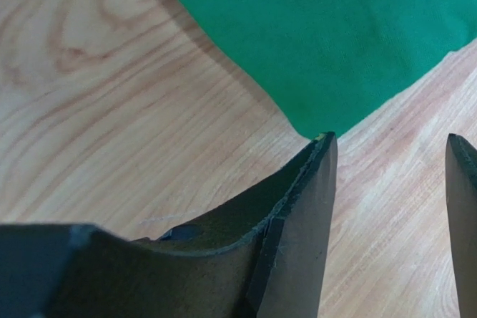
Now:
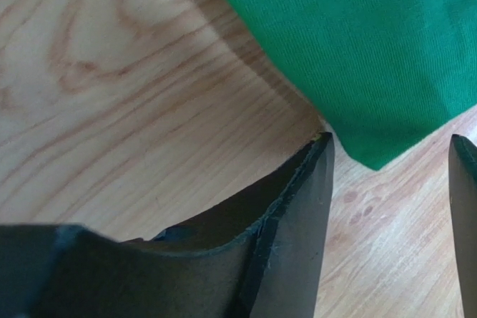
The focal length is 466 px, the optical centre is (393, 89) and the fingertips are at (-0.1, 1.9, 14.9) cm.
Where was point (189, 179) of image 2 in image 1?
[163, 150]
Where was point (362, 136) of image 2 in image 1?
[305, 112]
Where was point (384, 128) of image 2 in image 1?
[320, 103]
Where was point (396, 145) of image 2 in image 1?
[338, 121]
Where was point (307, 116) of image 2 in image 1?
[263, 99]
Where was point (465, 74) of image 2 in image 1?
[387, 51]
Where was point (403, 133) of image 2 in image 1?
[339, 108]
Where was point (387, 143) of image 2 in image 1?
[328, 119]
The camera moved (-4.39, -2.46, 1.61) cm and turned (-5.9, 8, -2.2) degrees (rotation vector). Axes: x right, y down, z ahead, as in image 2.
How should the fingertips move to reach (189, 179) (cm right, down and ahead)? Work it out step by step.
In image 1: (163, 150)
Lens distortion: small
Without the rotation = (163, 150) rotated by (5.9, -8, 2.2) degrees = (76, 94)
Shift in x = 76 - 189 = -113 px
Pixels from centre = 76 - 393 = -317 px
Depth = (focal length × move right - pixels from centre × move ahead) / shift = (466 × (-4.39) - (-317) × 1.61) / (-113) = (-2045.74 - (-510.37)) / (-113) = -1535.37 / (-113) = 13.6 cm
Right of the camera = (x - centre x) × depth / focal length = (189 - 393) × 13.6 / 466 = -6.0 cm
Down from the camera = (y - centre y) × depth / focal length = (179 - 89) × 13.6 / 466 = 2.6 cm
From the fingertips = (right, down, depth) - fingertips = (-6.0, 2.6, 13.6) - (-0.1, 1.9, 14.9) = (-5.9, 0.7, -1.3) cm
If I closed now, would that point be between the fingertips? no
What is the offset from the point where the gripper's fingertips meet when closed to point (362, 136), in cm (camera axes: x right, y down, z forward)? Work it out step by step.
In image 1: (305, 112)
Lens distortion: small
Without the rotation = (305, 112) rotated by (5.9, -8, 2.2) degrees = (235, 59)
Shift in x = 235 - 362 = -127 px
Pixels from centre = 235 - 393 = -158 px
Depth = (focal length × move right - pixels from centre × move ahead) / shift = (466 × (-4.39) - (-158) × 1.61) / (-127) = (-2045.74 - (-254.38)) / (-127) = -1791.36 / (-127) = 14.1 cm
Right of the camera = (x - centre x) × depth / focal length = (362 - 393) × 14.1 / 466 = -0.9 cm
Down from the camera = (y - centre y) × depth / focal length = (136 - 89) × 14.1 / 466 = 1.4 cm
From the fingertips = (right, down, depth) - fingertips = (-0.9, 1.4, 14.1) - (-0.1, 1.9, 14.9) = (-0.8, -0.5, -0.8) cm
If I closed now, would that point be between the fingertips? yes
